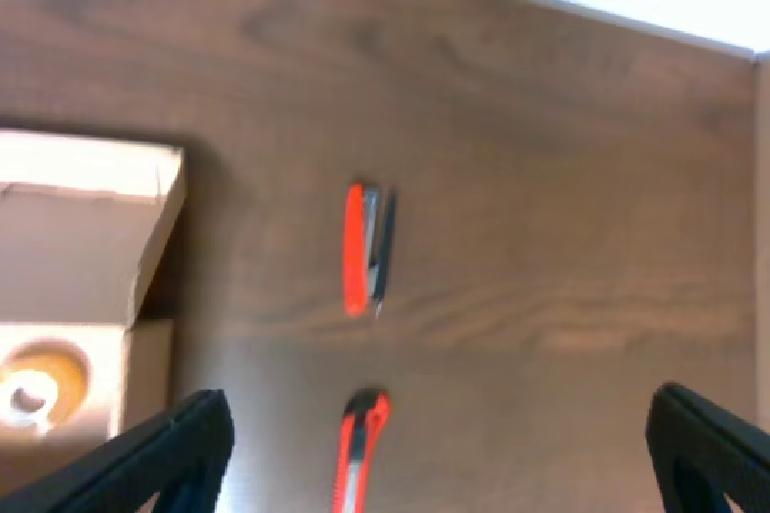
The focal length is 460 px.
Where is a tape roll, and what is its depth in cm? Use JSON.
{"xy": [32, 392], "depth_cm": 32.3}
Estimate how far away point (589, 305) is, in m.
0.458
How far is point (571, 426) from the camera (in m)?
0.444
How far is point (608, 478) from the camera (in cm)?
45.1
